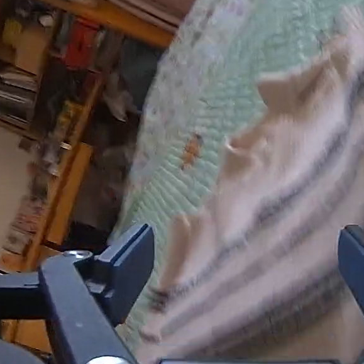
In this picture, how far from the camera is the cluttered wooden shelf at x=20, y=39 (meters)? Leave out the unit.
2.32
what is distance of the surface at x=230, y=38 to the camera
Use meters. Leave out the unit.
0.71
Between the surface at x=21, y=246 and the cluttered wooden shelf at x=20, y=39, what's the distance (meters)? Leave out the unit.
1.07
